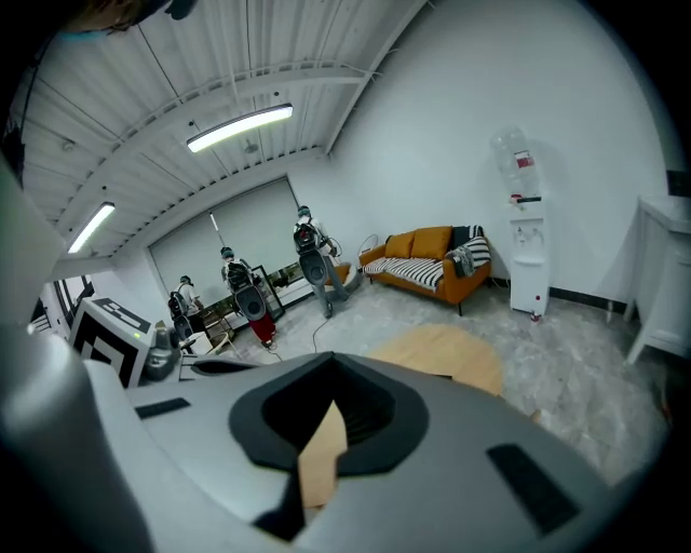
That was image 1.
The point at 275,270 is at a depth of 3.23 m.
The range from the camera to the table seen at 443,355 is 0.54 m.
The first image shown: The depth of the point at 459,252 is 1.12 m.
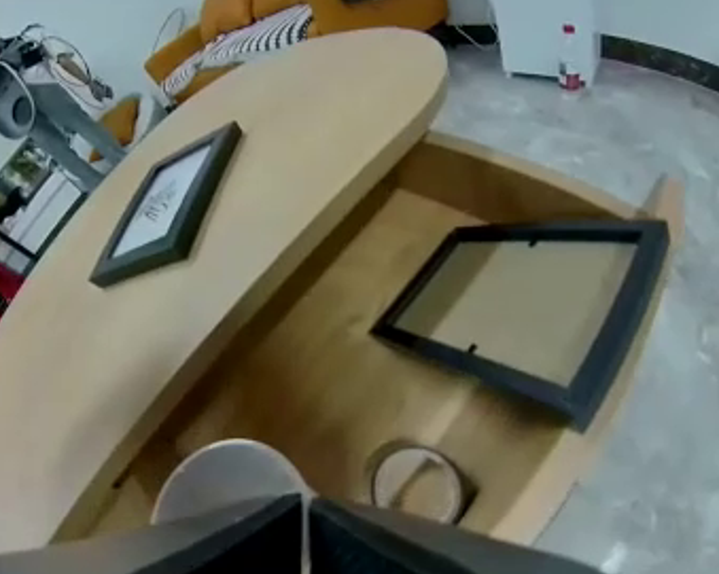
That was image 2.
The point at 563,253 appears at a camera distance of 0.17 m.
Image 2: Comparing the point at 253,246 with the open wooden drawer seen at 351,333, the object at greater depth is the open wooden drawer seen at 351,333.
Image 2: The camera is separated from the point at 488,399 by 0.19 m.
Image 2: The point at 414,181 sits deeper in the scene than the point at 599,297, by 0.16 m.
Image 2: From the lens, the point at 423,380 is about 0.21 m away.
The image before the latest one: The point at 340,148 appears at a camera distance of 2.61 m.
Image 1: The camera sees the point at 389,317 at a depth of 1.70 m.
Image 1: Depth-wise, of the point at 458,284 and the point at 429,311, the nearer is the point at 458,284.
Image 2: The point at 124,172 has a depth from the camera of 0.39 m.
